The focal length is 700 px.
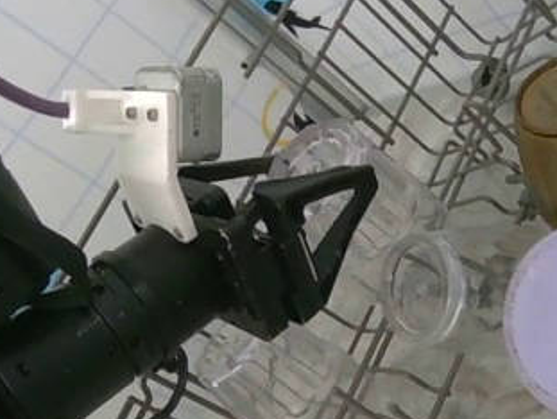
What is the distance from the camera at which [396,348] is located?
0.516 meters

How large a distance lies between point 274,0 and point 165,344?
1.756ft

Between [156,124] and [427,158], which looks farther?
[427,158]

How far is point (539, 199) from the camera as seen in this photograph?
35.6 centimetres

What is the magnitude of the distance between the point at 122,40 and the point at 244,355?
44.9cm

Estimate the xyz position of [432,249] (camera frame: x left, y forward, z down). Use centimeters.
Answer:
(-7.6, 34.5, 2.0)

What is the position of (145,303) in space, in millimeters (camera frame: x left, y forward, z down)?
(56, 297, 40)

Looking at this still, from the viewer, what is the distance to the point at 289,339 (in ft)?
1.361

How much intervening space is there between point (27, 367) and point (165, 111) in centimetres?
11.7

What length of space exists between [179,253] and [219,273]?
0.020 m

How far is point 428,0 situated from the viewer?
644 millimetres

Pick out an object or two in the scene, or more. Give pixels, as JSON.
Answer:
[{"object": "clear cup", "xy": [423, 283]}]

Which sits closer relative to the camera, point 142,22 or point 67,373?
point 67,373

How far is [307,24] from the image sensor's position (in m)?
0.764

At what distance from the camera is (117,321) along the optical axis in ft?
0.954

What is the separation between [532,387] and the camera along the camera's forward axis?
22.1 centimetres

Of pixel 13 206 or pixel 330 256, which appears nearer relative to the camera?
pixel 13 206

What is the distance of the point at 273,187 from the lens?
32.7 centimetres
